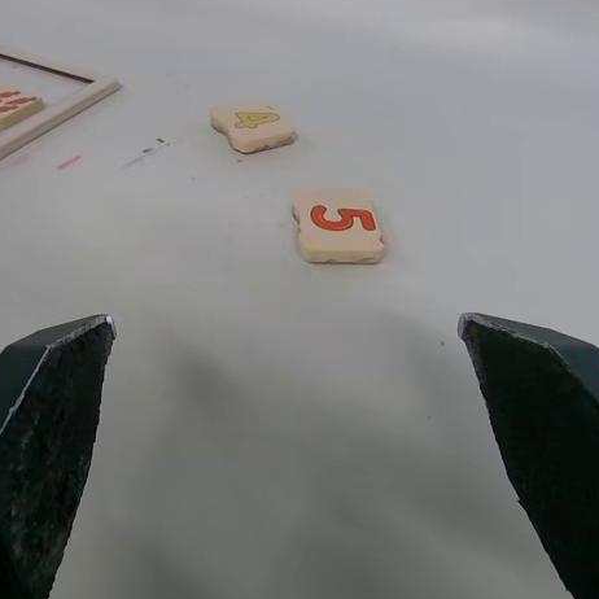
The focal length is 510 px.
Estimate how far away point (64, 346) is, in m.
0.078
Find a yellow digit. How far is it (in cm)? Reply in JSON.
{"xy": [248, 119], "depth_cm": 21.8}
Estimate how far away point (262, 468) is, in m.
0.115
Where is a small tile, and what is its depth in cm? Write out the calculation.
Position in the image: (340, 231)
Endpoints: (298, 226), (379, 226)
Apparent size = 379 - 298 = 81 px
True size ≈ 2.7 cm
Depth = focal length * true size / apparent size = 510 * 2.7 / 81 = 17.0 cm
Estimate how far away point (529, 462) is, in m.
0.077
